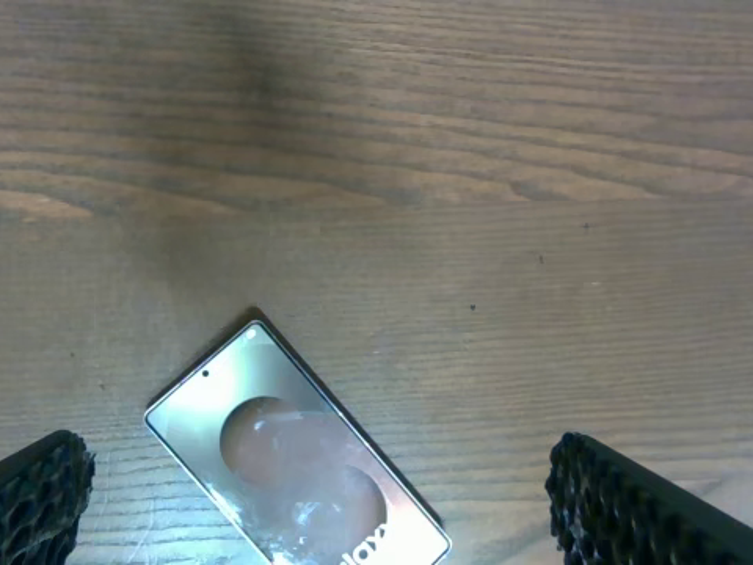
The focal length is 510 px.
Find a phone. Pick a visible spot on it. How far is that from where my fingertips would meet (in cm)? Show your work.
Where the fingertips would meet: at (319, 463), depth ≈ 9.5 cm
Phone: at (248, 421), depth ≈ 25.9 cm
Ahead = object depth - fingertip depth = 25.9 - 9.5 = 16.4 cm
Right of the fingertips ≈ -3.8 cm
Down from the fingertips ≈ 3.7 cm
Total distance = √(ahead² + right² + down²) = √(16.4² + (-3.8)² + 3.7²) = 17.2 cm
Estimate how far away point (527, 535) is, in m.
0.287
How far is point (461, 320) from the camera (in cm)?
29.3
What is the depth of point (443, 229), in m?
0.296
